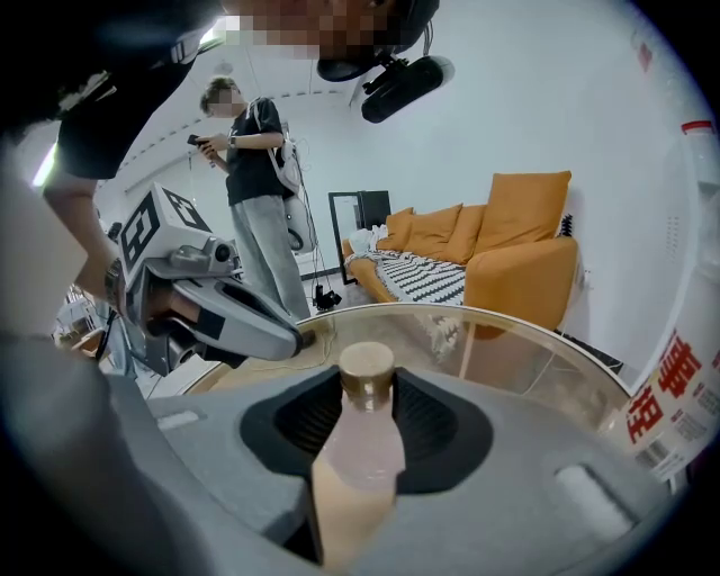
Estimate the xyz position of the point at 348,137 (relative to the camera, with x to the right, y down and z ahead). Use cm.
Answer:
(-26.0, -247.5, 227.7)

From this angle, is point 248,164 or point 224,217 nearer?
point 248,164

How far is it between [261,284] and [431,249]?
119.6 cm

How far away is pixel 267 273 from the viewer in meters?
1.099

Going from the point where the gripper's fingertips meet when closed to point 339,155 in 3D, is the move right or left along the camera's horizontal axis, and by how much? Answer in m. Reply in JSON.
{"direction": "left", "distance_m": 0.397}

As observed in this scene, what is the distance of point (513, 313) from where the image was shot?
0.306 m

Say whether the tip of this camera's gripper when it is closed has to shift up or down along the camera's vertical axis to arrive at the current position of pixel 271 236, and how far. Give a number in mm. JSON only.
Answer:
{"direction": "up", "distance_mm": 352}

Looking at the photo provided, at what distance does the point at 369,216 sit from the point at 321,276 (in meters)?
1.340

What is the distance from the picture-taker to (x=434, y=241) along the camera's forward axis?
1.061 metres

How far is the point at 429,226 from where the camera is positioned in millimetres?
1139

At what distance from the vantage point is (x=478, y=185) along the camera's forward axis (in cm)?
86.2

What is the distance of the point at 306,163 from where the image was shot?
229.7cm

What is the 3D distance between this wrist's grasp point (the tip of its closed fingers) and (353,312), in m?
0.276

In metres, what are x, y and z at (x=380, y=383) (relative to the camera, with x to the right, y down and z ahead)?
(0.010, 0.057, 0.092)

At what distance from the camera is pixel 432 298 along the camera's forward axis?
570 mm

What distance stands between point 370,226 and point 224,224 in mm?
2549

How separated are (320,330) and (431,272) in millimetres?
611

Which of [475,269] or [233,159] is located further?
[233,159]

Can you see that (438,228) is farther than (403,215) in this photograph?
No

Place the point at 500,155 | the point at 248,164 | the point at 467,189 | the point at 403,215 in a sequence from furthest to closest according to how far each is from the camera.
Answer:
the point at 403,215
the point at 467,189
the point at 248,164
the point at 500,155

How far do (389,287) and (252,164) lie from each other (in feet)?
3.499

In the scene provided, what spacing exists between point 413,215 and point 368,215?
2.528 feet

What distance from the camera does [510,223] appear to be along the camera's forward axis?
588mm

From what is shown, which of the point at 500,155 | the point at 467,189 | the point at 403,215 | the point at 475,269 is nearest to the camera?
the point at 475,269

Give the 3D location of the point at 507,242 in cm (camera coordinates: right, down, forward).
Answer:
(62.3, -19.1, 59.0)

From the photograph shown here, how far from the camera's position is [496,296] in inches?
11.35

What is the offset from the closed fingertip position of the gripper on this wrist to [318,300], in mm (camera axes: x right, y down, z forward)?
(-396, 77, 1380)
